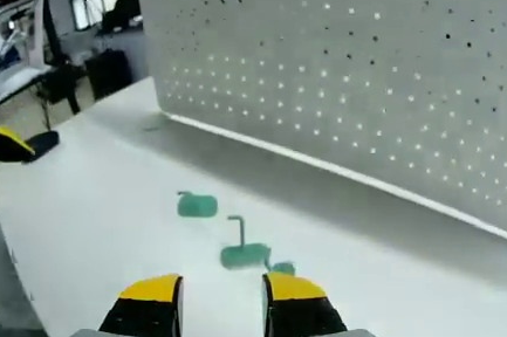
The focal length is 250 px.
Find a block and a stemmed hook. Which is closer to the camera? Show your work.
Block: at (197, 206), depth ≈ 26.7 cm
Stemmed hook: at (245, 253), depth ≈ 22.0 cm
Depths: 22.0 < 26.7
Closer: stemmed hook
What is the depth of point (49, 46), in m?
0.680
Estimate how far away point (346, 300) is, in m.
0.174
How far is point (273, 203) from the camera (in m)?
0.277
